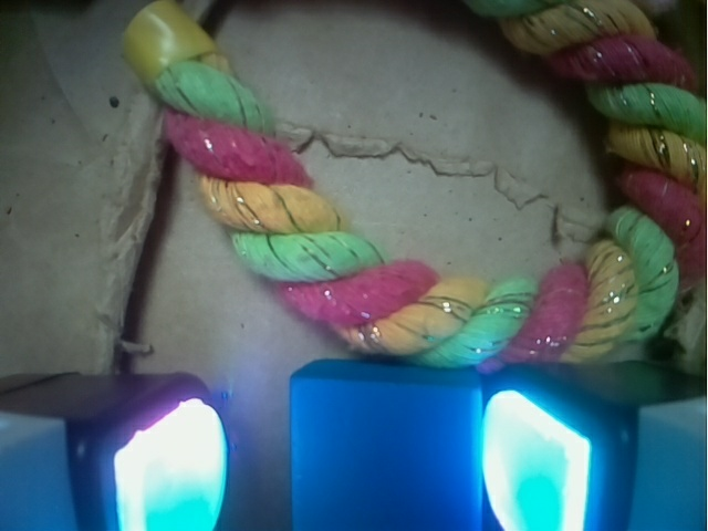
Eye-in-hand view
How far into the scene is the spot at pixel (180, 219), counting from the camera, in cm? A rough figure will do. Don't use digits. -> Seven centimetres
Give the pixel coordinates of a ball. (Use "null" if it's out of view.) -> null
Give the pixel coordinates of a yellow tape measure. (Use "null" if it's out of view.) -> null
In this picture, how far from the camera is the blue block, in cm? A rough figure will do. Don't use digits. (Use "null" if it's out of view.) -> Five centimetres
